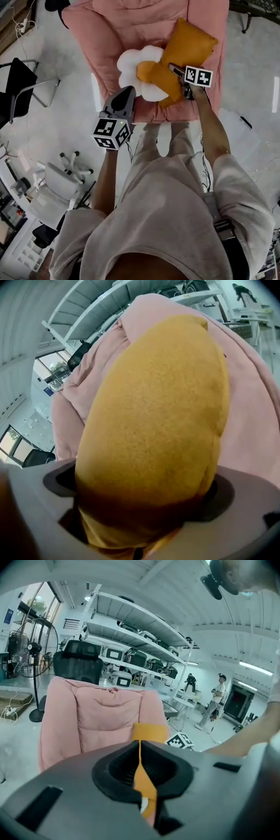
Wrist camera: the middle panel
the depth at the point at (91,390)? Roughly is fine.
10 inches
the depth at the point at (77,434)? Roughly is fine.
13 inches
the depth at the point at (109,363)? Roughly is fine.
9 inches
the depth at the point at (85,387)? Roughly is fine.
11 inches
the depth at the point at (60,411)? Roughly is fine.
12 inches
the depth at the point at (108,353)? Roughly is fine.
8 inches
